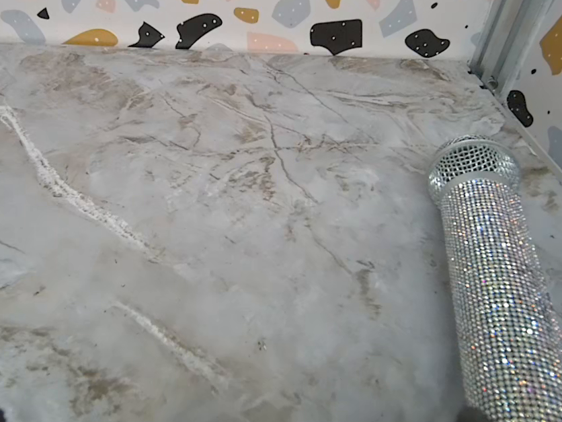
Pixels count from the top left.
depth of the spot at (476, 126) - 0.390 metres
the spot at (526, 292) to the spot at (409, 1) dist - 0.334 metres
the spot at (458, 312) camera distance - 0.229 metres
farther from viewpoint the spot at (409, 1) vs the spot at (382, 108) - the spot at (409, 1)
